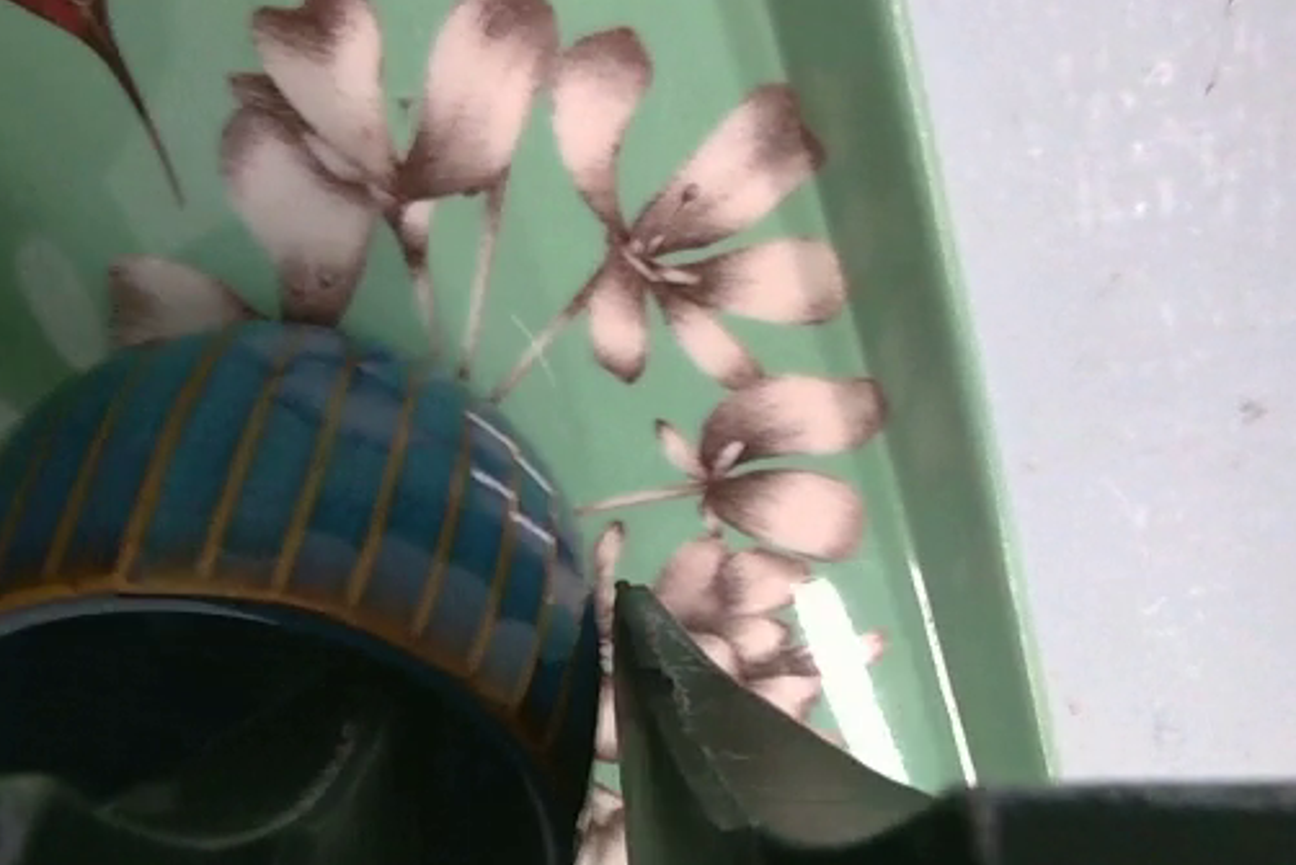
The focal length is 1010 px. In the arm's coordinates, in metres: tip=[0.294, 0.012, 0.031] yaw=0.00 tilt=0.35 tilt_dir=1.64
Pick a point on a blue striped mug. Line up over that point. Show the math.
Blue striped mug: pixel (251, 481)
Going straight down, the gripper lands at: (528, 607)
Gap right in the picture ≈ -0.025 m
Gap up in the picture ≈ 0.042 m
Picture right, in the arm's axes = (cos(yaw), sin(yaw)) = (cos(0.00), sin(0.00)) = (1.000, 0.000)
Picture up, in the arm's axes = (-sin(yaw), cos(yaw)) = (0.000, 1.000)
Move = gap right · picture right + gap up · picture up = -0.025 · (1.000, 0.000) + 0.042 · (0.000, 1.000) = (-0.025, 0.042) m
New position = tip + move = (0.294, 0.012) + (-0.025, 0.042) = (0.269, 0.054) m
Distance to move = √((-0.025)² + 0.042²) = 0.049 m
Lined up before the move (within 0.02 m)? 0.049 ≥ 0.02, so no
